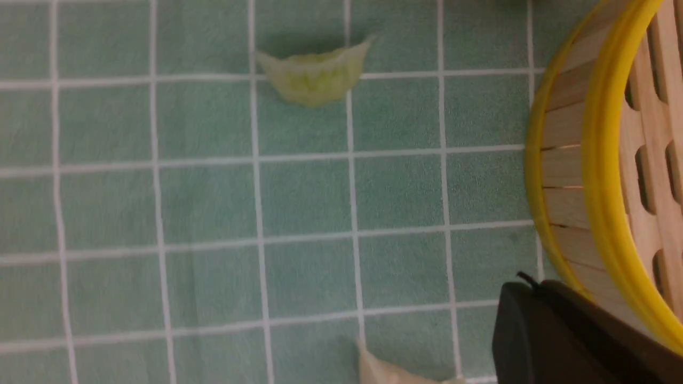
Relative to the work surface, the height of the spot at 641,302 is 61 mm.
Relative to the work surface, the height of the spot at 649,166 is 28 mm.
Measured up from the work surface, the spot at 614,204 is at 65 mm.
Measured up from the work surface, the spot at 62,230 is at 0 mm.
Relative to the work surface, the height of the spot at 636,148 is 30 mm.
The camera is 247 mm above the work surface.
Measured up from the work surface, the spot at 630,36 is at 64 mm.
